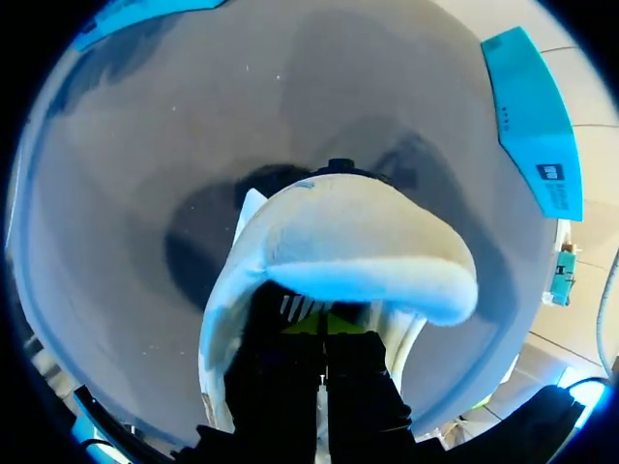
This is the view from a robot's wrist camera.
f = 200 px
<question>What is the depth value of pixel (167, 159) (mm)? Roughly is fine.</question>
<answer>around 108 mm</answer>
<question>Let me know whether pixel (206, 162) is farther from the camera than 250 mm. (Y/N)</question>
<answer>N</answer>
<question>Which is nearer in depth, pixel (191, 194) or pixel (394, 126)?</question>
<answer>pixel (191, 194)</answer>
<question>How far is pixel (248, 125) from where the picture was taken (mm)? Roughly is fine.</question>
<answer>around 120 mm</answer>
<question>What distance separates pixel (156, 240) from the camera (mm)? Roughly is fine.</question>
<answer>around 114 mm</answer>
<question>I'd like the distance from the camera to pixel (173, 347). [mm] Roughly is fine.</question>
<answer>around 125 mm</answer>
